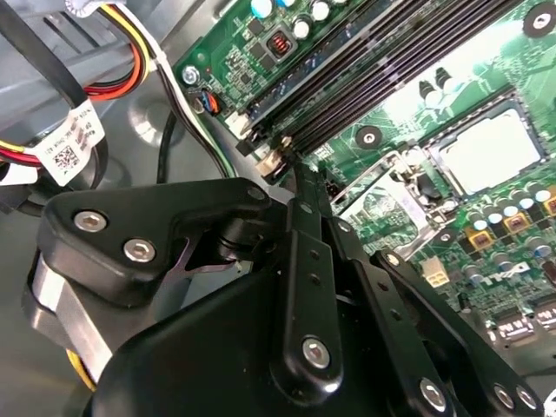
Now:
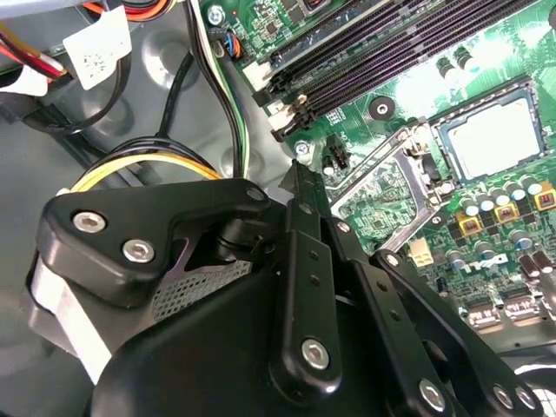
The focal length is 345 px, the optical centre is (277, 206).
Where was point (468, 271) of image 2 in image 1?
[489, 283]
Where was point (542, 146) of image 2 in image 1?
[542, 152]
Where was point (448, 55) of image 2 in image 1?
[426, 78]
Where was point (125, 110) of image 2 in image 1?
[121, 171]
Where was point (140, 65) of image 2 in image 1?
[128, 129]
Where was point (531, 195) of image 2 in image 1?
[540, 202]
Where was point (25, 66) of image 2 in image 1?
[11, 161]
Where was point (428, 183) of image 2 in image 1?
[427, 204]
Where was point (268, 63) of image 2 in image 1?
[245, 115]
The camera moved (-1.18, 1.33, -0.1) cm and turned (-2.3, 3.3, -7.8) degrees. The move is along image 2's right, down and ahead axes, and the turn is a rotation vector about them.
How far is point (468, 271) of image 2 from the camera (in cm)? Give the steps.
In image 1: (489, 283)
Lens distortion: small
Without the rotation = (489, 283) rotated by (2.3, -3.3, 7.8) degrees = (450, 292)
Parallax in y = 292 - 271 = 21 px
Pixels from centre = 292 - 206 = 86 px
Depth = (focal length · move down - pixels from centre · move ahead) / parallax = (345 · 1.33 - 86 · (-0.1)) / 21 = (458.85 - (-8.6)) / 21 = 467.45 / 21 = 22.3 cm
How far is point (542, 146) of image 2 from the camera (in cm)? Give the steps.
In image 1: (542, 152)
Lens distortion: small
Without the rotation = (542, 152) rotated by (2.3, -3.3, 7.8) degrees = (518, 174)
Parallax in y = 174 - 146 = 28 px
Pixels from centre = 174 - 206 = -32 px
Depth = (focal length · move down - pixels from centre · move ahead) / parallax = (345 · 1.33 - (-32) · (-0.1)) / 28 = (458.85 - 3.2) / 28 = 455.65 / 28 = 16.3 cm
